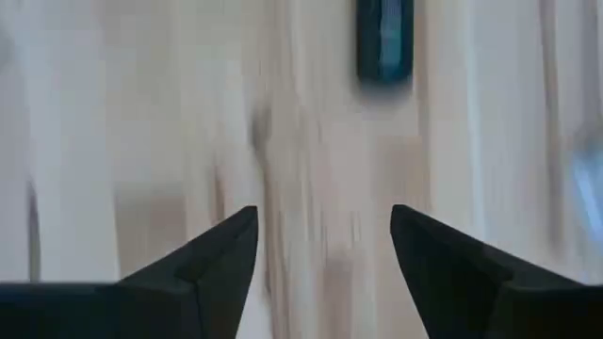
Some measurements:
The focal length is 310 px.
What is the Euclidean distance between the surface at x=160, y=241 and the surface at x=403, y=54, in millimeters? ~209 mm.
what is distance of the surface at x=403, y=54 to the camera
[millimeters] ~213 mm.
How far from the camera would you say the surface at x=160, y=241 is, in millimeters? ~202 mm.
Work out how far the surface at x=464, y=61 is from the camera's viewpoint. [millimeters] ~244 mm.
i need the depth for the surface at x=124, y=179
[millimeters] ~197 mm.
